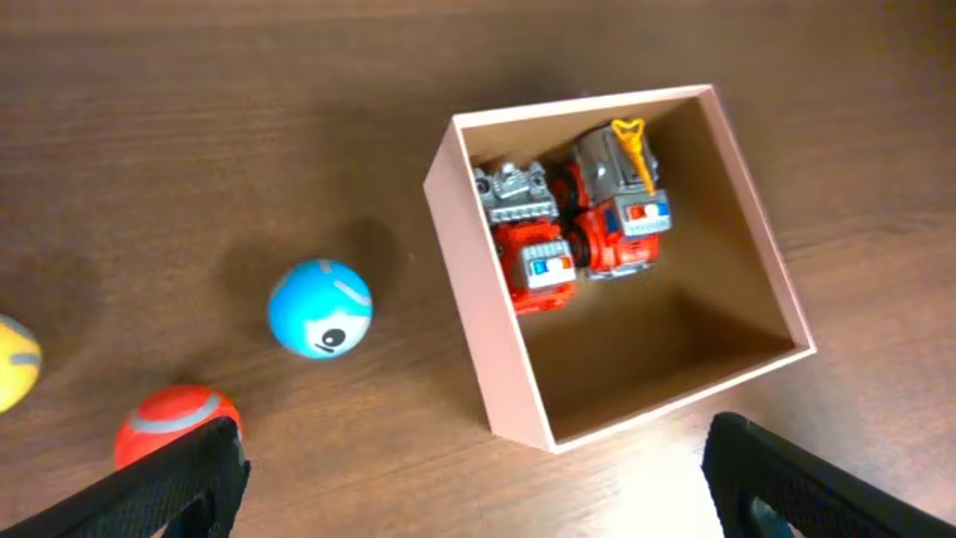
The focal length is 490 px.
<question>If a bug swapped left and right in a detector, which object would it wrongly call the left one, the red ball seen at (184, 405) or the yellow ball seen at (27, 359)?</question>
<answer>the red ball</answer>
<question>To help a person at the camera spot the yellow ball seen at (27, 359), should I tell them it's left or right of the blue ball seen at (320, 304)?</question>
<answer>left</answer>
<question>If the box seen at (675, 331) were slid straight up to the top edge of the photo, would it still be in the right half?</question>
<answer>yes</answer>
